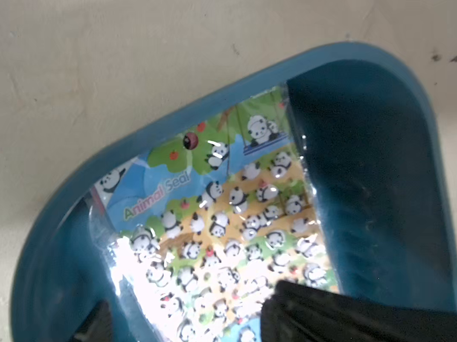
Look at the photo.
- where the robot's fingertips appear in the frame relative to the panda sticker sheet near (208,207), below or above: below
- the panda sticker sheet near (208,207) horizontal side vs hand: right
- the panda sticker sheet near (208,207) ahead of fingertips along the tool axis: 0.055m
